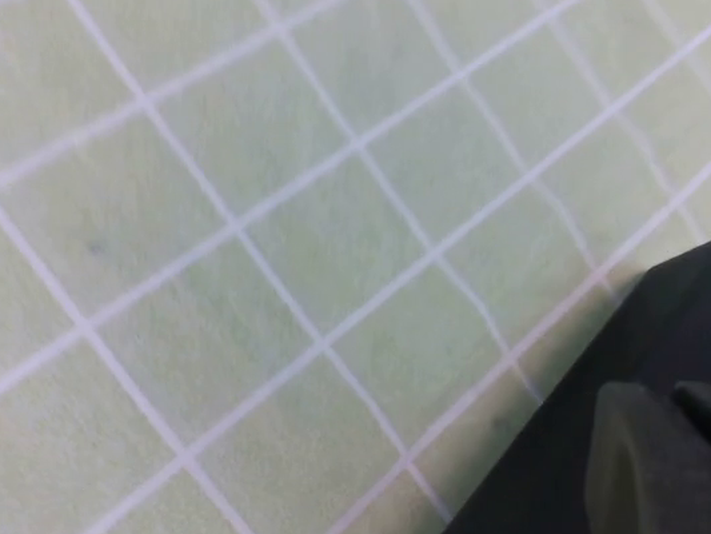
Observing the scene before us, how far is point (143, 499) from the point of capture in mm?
193

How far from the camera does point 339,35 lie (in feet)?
0.81

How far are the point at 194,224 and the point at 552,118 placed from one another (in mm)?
131

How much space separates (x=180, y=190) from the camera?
214mm

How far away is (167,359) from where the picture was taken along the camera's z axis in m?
0.20

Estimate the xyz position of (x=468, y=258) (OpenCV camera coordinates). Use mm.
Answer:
(35, -3, 246)

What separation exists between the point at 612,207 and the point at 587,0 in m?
0.08

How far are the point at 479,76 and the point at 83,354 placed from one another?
0.15 meters

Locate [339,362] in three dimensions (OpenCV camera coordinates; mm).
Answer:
(-4, 26, 220)

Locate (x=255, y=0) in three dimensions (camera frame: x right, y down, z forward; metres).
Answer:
(-0.029, -0.078, 0.238)

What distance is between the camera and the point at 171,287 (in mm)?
207

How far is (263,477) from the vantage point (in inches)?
8.04

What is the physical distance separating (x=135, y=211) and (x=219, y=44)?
0.183ft

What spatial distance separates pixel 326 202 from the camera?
0.759ft

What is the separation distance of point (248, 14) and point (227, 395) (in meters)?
0.11

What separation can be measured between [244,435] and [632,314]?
0.13m

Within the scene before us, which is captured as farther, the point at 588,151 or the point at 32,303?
the point at 588,151

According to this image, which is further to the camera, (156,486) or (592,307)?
(592,307)

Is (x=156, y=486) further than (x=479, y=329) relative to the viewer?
No

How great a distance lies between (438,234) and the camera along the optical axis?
9.60 inches

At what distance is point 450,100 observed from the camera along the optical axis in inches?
10.16
